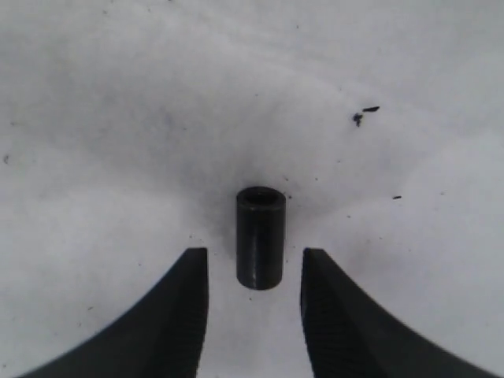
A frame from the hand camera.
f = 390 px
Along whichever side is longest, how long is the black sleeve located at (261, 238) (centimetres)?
Approx. 4 centimetres.
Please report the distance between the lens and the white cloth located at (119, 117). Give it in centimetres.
Approx. 12 centimetres.
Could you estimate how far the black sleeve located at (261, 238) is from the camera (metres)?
Approx. 0.13 metres.
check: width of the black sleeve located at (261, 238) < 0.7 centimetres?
No.
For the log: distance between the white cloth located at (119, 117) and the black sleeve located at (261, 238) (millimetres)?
Approx. 61 millimetres.
